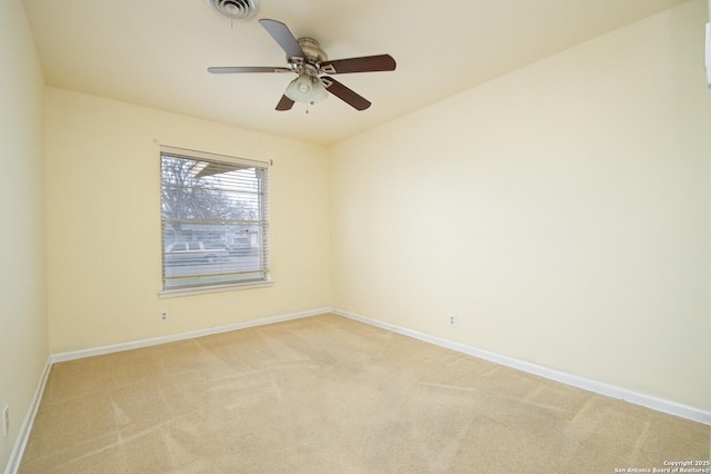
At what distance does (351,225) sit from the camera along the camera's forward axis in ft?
15.5

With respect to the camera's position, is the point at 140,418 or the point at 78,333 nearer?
the point at 140,418

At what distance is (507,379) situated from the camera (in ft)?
8.64

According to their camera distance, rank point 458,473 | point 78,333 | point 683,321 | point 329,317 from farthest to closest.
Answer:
point 329,317, point 78,333, point 683,321, point 458,473

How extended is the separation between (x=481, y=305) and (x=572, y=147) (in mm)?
1578

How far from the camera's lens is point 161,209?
145 inches

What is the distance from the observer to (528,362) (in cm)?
278

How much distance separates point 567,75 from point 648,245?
141 centimetres

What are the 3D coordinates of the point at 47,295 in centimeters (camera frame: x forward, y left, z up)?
(299, 290, -55)

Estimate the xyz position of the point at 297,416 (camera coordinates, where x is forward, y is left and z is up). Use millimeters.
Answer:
(2127, 390, -1200)

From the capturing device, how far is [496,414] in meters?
2.13

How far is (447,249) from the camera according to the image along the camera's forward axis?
11.2 ft

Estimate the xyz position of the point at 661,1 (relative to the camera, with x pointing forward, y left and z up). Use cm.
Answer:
(201, -194, 149)

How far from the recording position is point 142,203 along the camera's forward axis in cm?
355

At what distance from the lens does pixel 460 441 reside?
1.86 meters

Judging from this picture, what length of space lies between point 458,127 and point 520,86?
26.1 inches

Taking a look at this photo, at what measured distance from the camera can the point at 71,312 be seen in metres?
3.16

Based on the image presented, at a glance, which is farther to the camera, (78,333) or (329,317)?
(329,317)

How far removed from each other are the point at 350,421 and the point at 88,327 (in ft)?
9.65

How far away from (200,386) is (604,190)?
3.47 m

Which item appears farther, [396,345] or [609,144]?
[396,345]

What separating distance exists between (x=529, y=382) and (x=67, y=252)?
4.42m

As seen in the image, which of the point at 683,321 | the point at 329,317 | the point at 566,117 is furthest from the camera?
the point at 329,317
